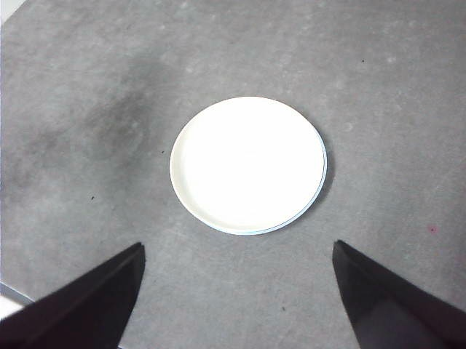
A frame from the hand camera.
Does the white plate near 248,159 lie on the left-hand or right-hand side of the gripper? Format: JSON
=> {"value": "right"}
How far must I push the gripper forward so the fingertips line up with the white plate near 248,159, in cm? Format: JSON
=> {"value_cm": 33.7}
